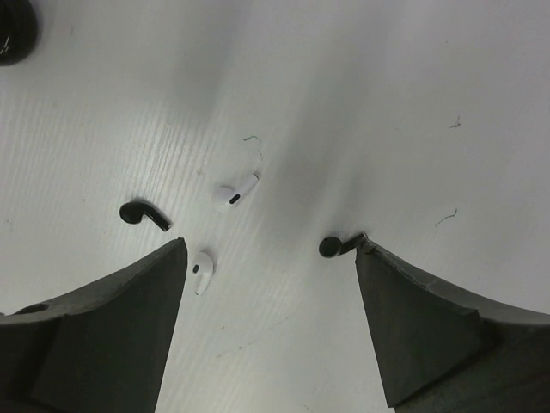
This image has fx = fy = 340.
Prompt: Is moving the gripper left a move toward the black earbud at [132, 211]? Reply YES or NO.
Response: YES

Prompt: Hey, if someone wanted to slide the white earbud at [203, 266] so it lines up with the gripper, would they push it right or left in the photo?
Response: Right

